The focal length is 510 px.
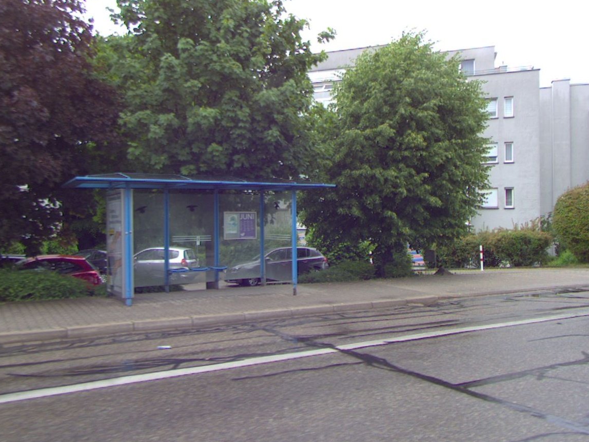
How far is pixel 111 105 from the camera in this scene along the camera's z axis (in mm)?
11144

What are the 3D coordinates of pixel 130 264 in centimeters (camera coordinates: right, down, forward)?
(-315, 79, 946)

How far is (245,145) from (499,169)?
2576cm

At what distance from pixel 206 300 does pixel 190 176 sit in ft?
7.70

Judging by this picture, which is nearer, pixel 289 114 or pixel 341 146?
pixel 289 114

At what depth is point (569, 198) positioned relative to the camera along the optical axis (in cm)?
2234

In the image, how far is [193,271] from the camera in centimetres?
1163

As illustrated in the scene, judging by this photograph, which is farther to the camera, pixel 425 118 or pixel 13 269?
pixel 425 118

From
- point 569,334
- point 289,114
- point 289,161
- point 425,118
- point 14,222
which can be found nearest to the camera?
point 569,334

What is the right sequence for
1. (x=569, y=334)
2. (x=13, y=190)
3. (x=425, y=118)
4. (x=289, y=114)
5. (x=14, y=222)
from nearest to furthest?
(x=569, y=334)
(x=13, y=190)
(x=14, y=222)
(x=289, y=114)
(x=425, y=118)

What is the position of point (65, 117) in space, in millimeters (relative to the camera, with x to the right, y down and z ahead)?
(-4641, -2015, 9888)

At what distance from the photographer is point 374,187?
48.9ft

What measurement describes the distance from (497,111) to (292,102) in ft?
81.9

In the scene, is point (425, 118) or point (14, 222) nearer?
point (14, 222)

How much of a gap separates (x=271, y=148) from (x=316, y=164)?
388 cm

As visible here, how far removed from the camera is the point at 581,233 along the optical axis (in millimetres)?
21847

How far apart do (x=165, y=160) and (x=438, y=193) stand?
847cm

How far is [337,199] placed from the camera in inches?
599

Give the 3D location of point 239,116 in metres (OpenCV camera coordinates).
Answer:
(-1.20, -2.16, 10.85)

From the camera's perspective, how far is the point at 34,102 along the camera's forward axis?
8928 mm

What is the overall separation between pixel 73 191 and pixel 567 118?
44180 millimetres

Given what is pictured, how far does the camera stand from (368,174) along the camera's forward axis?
1495cm

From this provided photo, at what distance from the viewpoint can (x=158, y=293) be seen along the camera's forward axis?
10436 millimetres
